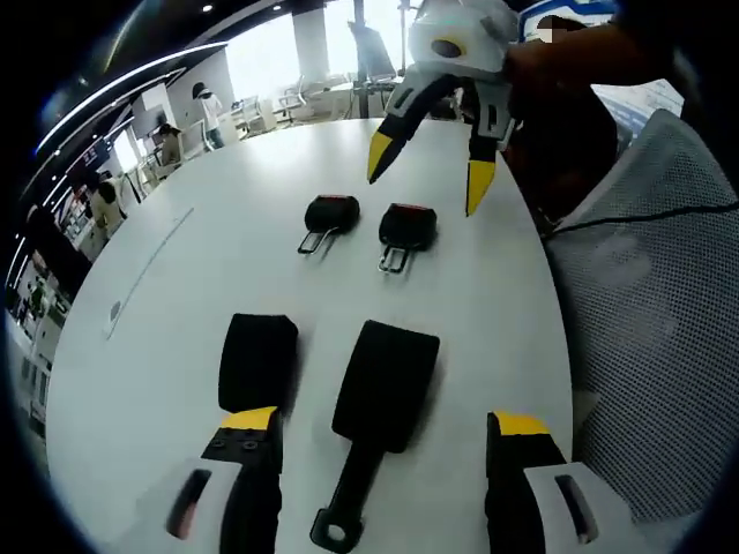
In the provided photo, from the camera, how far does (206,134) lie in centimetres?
191.8

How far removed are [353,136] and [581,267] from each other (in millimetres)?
475

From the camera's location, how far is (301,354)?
0.172 metres

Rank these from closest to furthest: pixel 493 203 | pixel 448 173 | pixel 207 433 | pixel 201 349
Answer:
pixel 207 433, pixel 201 349, pixel 493 203, pixel 448 173

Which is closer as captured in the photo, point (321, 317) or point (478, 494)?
point (478, 494)

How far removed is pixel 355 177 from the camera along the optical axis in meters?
0.319

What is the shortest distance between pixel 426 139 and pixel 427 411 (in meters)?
0.476

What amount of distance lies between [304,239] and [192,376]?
0.576 feet

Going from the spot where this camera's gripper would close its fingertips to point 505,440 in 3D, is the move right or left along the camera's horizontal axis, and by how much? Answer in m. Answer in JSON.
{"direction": "right", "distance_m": 0.045}

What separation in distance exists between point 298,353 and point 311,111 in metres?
3.936

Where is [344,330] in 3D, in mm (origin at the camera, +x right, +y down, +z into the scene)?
(-29, 26, 182)

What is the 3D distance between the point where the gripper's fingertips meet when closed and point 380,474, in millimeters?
53

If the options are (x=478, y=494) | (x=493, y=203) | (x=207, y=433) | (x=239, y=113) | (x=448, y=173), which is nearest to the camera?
(x=478, y=494)

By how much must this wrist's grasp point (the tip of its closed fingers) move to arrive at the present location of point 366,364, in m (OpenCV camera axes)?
(-0.013, -0.020, 0.018)

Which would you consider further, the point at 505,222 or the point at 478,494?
the point at 505,222

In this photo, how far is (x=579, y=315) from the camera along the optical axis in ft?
0.574

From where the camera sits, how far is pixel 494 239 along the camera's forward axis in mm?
234

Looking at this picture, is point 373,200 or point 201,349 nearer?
point 201,349

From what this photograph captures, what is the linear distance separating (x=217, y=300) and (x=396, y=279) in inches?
6.98

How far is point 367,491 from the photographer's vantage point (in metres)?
0.116

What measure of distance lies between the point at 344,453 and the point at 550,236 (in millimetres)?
297

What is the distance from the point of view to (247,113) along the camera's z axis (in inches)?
101.60

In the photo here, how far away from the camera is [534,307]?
0.185 m

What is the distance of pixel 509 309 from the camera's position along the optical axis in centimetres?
18.5

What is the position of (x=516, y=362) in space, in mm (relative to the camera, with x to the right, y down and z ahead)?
(100, 50, 159)

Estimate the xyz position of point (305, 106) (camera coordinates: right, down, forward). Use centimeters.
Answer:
(-115.4, -281.2, 272.2)

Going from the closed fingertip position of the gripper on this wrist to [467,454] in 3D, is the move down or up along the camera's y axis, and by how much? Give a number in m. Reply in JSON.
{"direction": "down", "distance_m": 0.042}
